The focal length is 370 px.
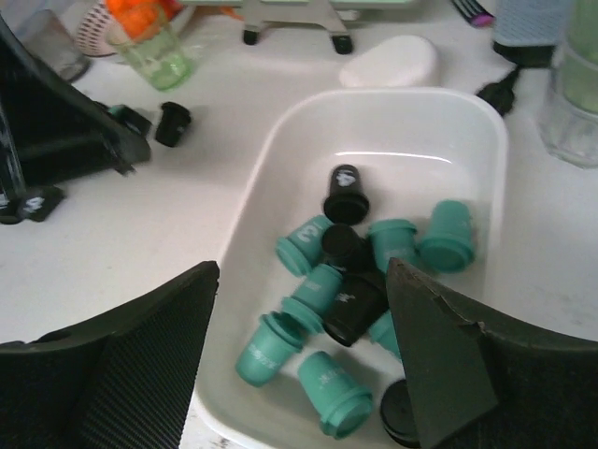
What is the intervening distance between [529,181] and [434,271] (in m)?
0.102

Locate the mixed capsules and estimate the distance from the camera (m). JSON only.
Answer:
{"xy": [322, 290], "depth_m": 0.250}

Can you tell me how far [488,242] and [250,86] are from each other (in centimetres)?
32.3

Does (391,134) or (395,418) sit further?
(391,134)

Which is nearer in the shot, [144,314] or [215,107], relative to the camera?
[144,314]

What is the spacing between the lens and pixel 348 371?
246 mm

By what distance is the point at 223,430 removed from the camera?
0.612 feet

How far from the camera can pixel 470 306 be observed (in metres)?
0.094

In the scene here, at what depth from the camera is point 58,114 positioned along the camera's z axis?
19.9 centimetres

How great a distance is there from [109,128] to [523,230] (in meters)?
0.282

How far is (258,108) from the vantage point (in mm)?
399

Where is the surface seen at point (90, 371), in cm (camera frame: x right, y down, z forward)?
(-3.8, 2.6, 6.5)

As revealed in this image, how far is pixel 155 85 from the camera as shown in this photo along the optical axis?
0.460 meters

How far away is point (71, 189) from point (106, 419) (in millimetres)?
437

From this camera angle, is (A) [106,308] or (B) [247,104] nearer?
(A) [106,308]

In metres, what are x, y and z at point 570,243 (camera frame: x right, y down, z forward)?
(0.180, 0.011, 0.243)

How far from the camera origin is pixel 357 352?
25.0cm

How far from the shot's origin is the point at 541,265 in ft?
0.793

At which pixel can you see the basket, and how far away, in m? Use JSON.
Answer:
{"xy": [402, 131], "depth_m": 0.290}
